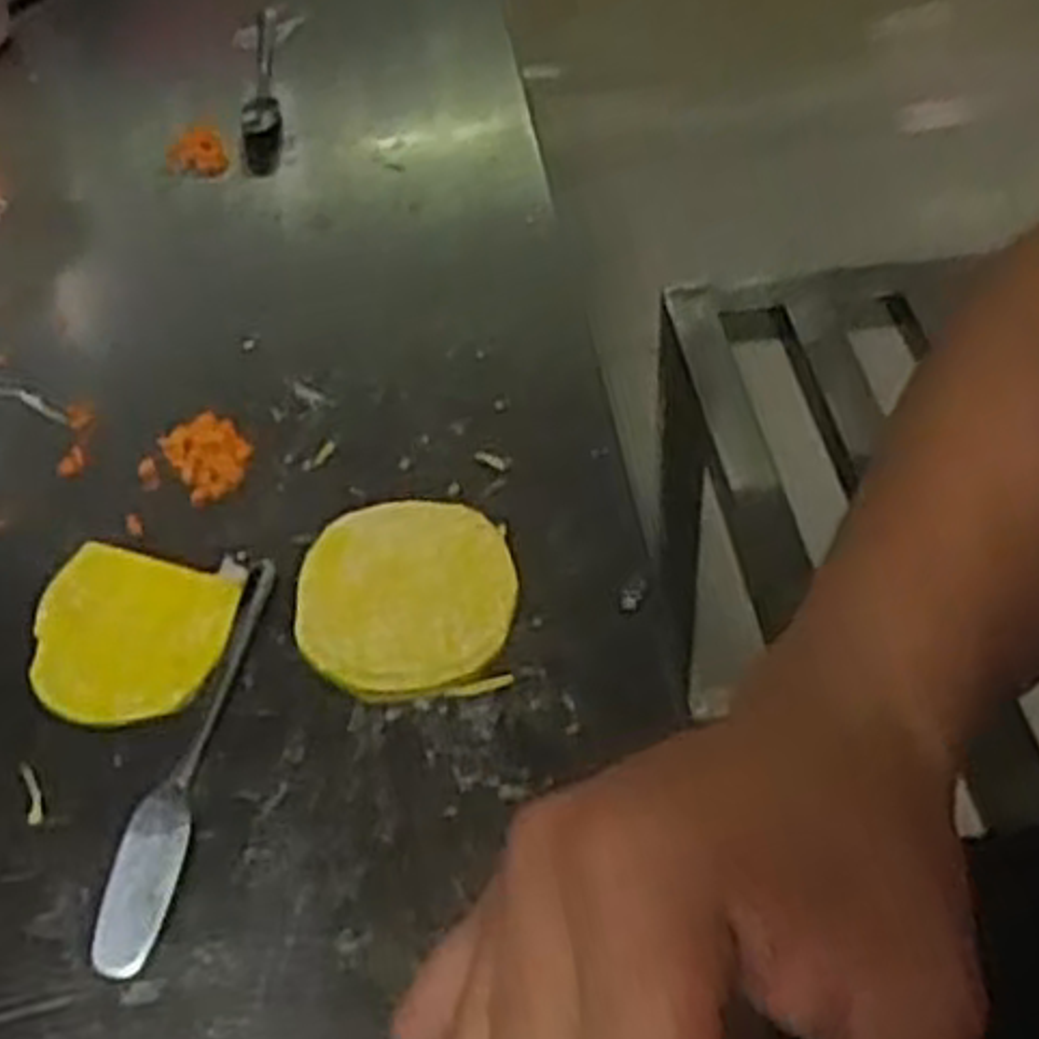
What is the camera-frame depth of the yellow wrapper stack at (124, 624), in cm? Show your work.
Edges: (32, 635), (231, 635)
True span across the line of sight: about 6.4 cm
Span in pixels = 231 - 32 = 199 px
Focal length: about 1440 px
Distance = focal length * true span / span in pixels = 1440 * 6.4 / 199 = 46.3 cm
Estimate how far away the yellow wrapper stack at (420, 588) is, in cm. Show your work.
Edges: (295, 600), (518, 600)
True span across the line of sight: about 7.3 cm
Span in pixels = 518 - 295 = 223 px
Distance = focal length * true span / span in pixels = 1440 * 7.3 / 223 = 47.1 cm
